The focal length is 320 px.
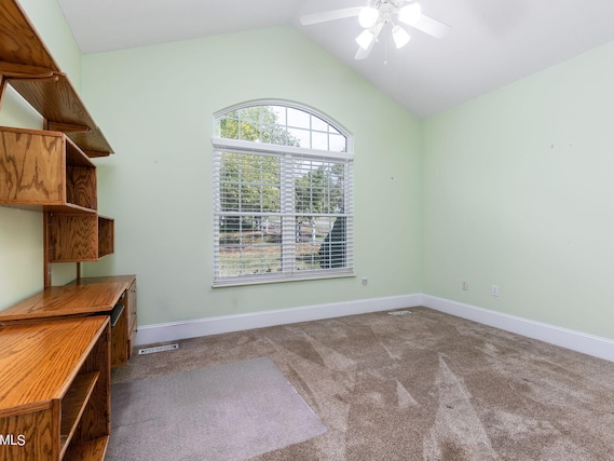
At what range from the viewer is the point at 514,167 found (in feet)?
11.5

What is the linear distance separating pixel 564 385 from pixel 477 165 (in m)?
2.55

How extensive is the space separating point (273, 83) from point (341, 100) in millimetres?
953

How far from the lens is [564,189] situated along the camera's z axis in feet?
9.98

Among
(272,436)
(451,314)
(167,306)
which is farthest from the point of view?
(451,314)

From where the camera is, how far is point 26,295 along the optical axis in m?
2.04

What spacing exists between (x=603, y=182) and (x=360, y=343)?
2.66 meters

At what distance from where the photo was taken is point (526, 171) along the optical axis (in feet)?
11.1

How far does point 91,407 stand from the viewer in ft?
5.65

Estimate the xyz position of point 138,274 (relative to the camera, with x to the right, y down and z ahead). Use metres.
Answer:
(-1.71, 0.45, 3.26)

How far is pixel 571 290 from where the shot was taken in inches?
118

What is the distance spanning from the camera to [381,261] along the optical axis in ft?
14.7

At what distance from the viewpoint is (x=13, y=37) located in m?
1.37

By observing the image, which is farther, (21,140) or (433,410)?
(433,410)

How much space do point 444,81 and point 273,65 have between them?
2.07 metres

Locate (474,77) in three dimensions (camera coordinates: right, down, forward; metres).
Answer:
(1.91, -1.75, 3.57)

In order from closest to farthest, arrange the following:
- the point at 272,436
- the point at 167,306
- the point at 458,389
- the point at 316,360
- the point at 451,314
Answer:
1. the point at 272,436
2. the point at 458,389
3. the point at 316,360
4. the point at 167,306
5. the point at 451,314

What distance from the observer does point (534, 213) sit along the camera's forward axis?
3296 mm

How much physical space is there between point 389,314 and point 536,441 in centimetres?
251

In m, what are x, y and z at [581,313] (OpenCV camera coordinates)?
(2.58, 0.78, 2.93)

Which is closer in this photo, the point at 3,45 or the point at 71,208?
the point at 3,45

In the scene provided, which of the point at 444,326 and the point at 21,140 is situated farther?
the point at 444,326

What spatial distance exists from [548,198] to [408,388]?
2434 millimetres
